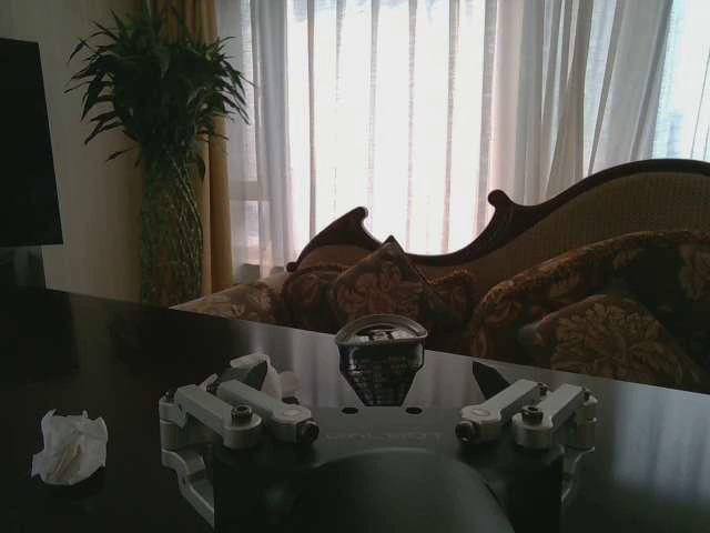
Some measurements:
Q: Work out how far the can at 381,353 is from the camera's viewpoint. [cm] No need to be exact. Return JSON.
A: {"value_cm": 23}
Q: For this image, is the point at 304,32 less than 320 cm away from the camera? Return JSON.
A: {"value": true}
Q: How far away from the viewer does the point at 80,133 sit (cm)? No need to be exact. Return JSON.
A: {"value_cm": 240}
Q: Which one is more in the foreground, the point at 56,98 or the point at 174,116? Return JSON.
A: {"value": "point at 174,116"}
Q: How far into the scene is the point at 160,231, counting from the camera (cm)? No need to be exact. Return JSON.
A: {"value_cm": 204}
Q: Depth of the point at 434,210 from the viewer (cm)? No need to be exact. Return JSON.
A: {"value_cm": 226}
